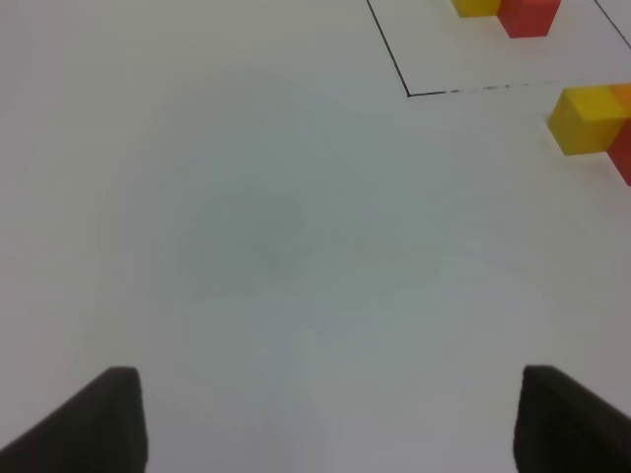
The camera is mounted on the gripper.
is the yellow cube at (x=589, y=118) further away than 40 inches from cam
nope
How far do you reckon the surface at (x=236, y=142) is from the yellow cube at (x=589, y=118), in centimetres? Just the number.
28.4
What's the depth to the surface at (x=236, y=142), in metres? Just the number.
0.502
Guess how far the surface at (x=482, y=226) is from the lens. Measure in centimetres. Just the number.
45.6
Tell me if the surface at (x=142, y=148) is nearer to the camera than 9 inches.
nope
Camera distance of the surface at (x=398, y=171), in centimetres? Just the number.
48.8
